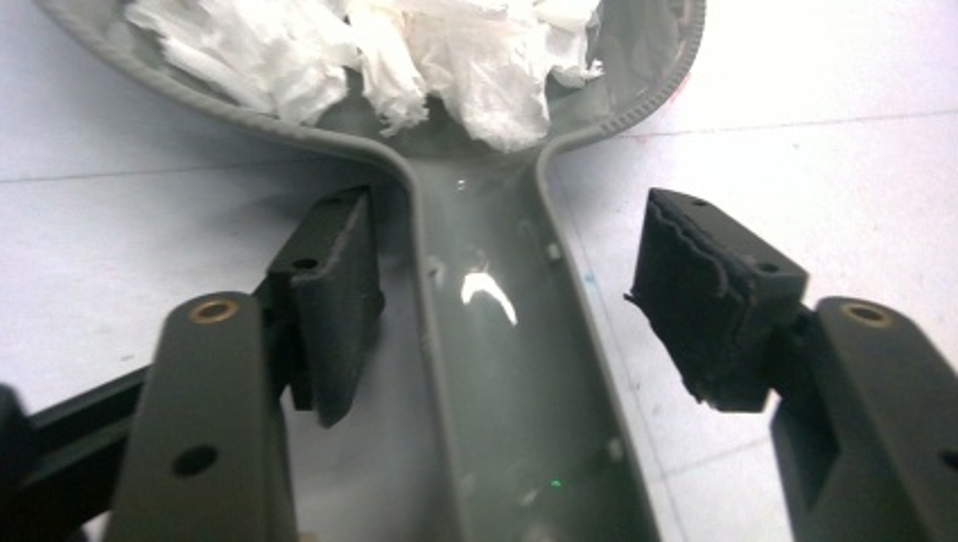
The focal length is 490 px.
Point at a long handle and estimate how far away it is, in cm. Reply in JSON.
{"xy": [547, 479], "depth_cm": 7.9}
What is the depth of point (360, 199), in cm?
9.4
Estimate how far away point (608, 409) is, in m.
0.085
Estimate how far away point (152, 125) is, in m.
0.113
